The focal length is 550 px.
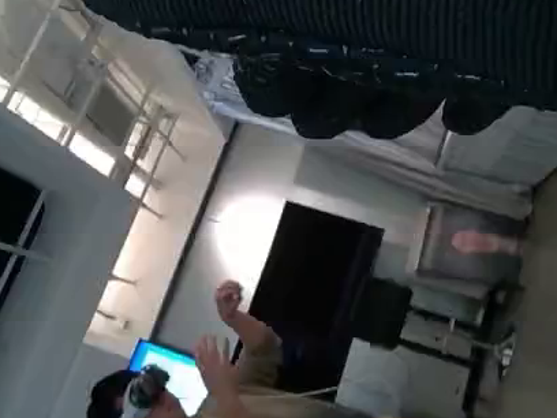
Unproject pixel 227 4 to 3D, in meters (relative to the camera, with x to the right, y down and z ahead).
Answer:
(-0.007, -0.028, 0.074)

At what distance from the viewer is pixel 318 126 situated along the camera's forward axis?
122 millimetres

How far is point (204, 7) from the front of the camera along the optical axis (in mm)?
75

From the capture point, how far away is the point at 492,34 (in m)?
0.06

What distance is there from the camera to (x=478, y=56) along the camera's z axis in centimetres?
6.4

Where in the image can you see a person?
(243, 407)

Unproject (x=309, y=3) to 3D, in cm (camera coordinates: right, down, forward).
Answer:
(0.4, -2.6, 6.9)

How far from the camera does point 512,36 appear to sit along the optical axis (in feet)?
0.20

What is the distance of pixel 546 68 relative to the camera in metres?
0.06

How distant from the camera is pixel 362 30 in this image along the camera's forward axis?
0.07 meters

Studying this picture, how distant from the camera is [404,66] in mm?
69
